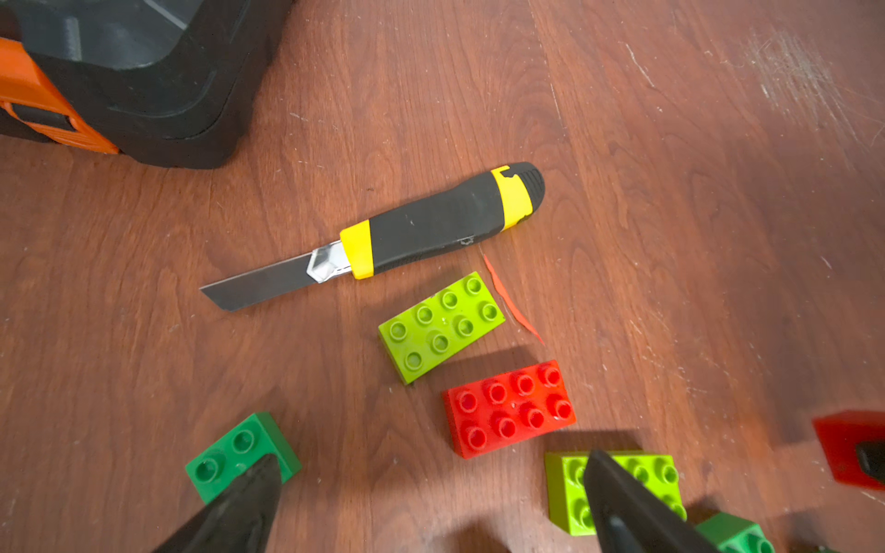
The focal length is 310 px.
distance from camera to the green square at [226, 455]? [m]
0.133m from the camera.

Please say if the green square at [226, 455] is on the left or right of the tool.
I'd say left.

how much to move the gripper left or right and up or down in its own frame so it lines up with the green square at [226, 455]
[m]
The gripper should go 0.090m to the left and 0.033m down.

